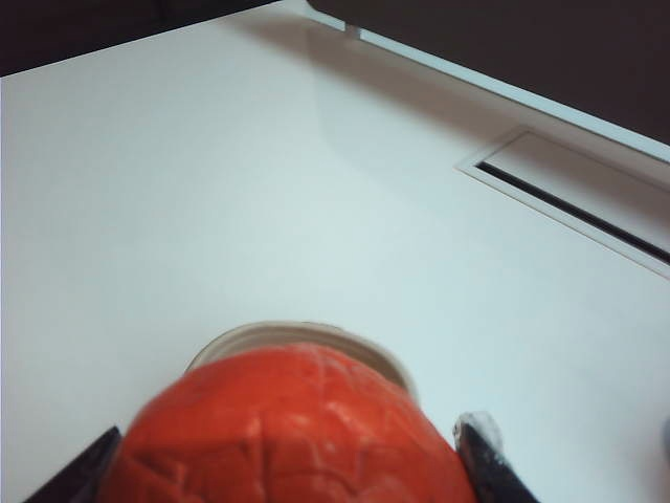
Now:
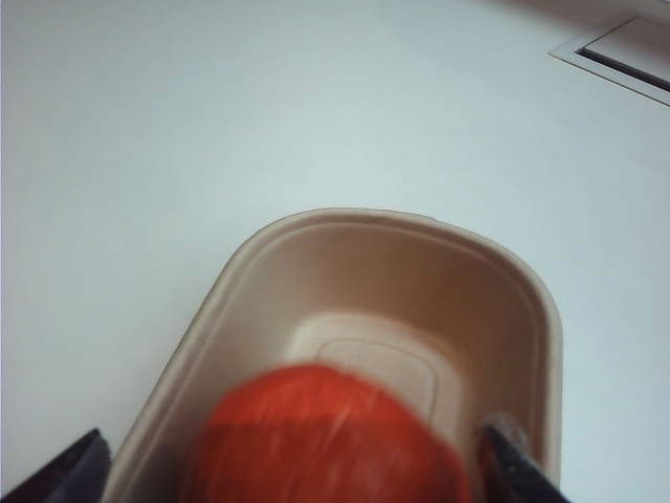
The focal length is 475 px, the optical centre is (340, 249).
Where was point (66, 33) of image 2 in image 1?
[55, 147]
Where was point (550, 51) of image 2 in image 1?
[455, 165]
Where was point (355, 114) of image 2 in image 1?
[298, 224]
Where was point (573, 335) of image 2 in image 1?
[449, 409]
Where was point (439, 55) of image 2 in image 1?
[367, 169]
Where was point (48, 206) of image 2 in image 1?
[45, 313]
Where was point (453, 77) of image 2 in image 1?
[378, 189]
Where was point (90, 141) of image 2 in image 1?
[79, 252]
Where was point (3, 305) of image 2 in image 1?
[12, 400]
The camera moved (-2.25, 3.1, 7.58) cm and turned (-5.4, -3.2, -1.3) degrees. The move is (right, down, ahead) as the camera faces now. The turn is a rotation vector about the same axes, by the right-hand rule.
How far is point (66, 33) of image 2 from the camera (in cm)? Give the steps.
In image 1: (55, 147)
Lens distortion: small
Without the rotation = (55, 147) rotated by (5.4, 3.2, 1.3) degrees = (86, 97)
Shift in y = 97 - 33 = 64 px
Pixels from centre = 97 - 249 = -152 px
Depth = (focal length * move down - pixels from centre * move ahead) / shift = (475 * 3.1 - (-152) * 7.58) / 64 = (1472.5 - (-1152.16)) / 64 = 2624.66 / 64 = 41.0 cm
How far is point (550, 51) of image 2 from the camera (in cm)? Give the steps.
In image 1: (455, 165)
Lens distortion: small
Without the rotation = (455, 165) rotated by (5.4, 3.2, 1.3) degrees = (489, 119)
Shift in y = 119 - 51 = 68 px
Pixels from centre = 119 - 249 = -130 px
Depth = (focal length * move down - pixels from centre * move ahead) / shift = (475 * 3.1 - (-130) * 7.58) / 68 = (1472.5 - (-985.4)) / 68 = 2457.9 / 68 = 36.1 cm
